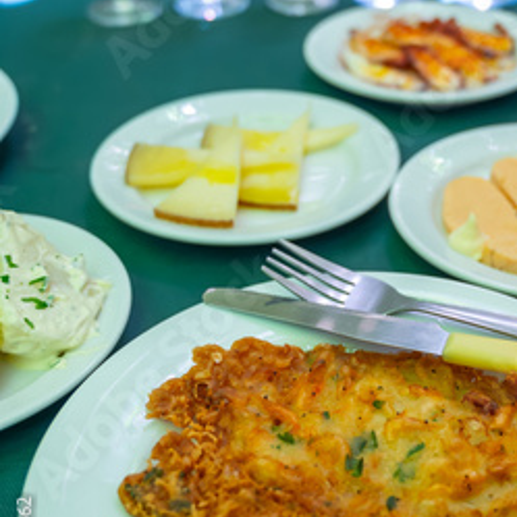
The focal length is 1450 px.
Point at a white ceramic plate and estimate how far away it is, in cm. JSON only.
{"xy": [256, 109], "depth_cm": 80.3}
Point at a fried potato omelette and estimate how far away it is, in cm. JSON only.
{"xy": [370, 501], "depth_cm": 54.9}
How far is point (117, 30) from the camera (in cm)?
91.4
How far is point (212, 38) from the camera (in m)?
0.907
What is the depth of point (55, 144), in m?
0.788
